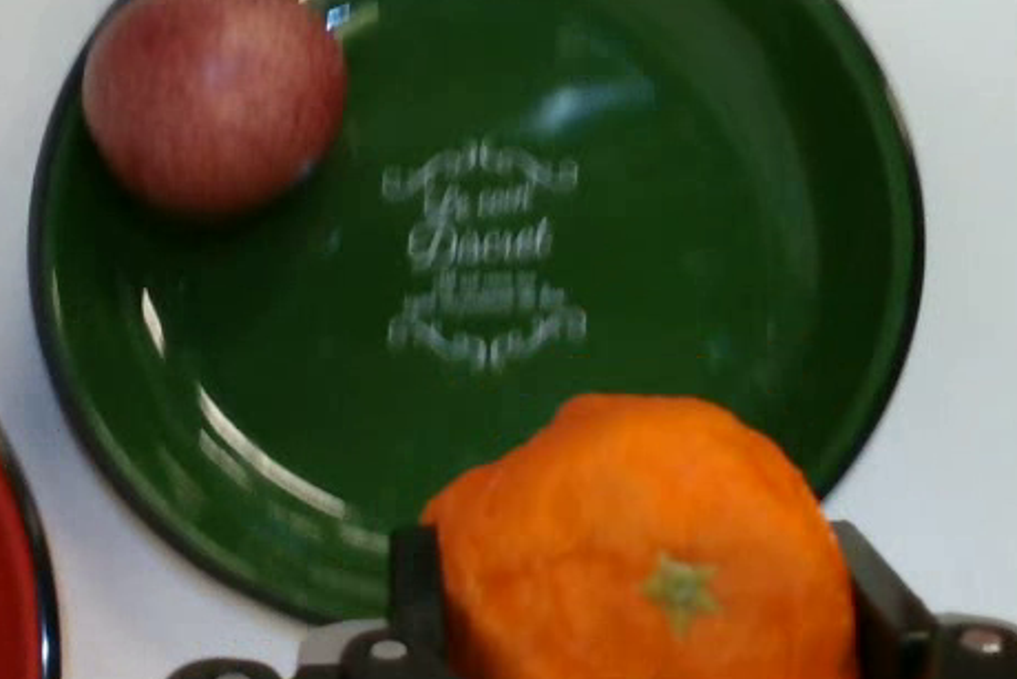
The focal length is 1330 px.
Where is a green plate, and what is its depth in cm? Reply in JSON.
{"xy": [615, 169], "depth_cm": 37.5}
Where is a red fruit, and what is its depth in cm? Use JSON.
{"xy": [213, 76], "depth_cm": 32.4}
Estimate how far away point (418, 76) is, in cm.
38.5
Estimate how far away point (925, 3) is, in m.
0.384
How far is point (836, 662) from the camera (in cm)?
15.4
